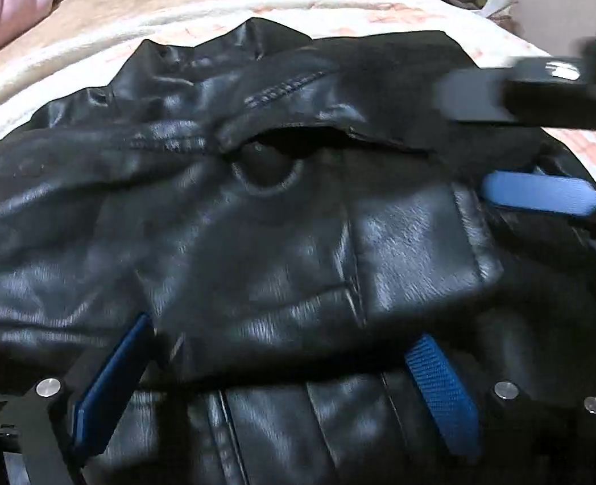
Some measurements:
What's the spatial distance between the folded sleeve near (x=322, y=274) and the spot at (x=397, y=89)? No need to be exact.
About 15 cm
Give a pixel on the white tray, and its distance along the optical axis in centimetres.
No white tray in this image
How far off is the black leather jacket near (x=219, y=227) from whoever took this picture? No need to be exact.
About 13 cm
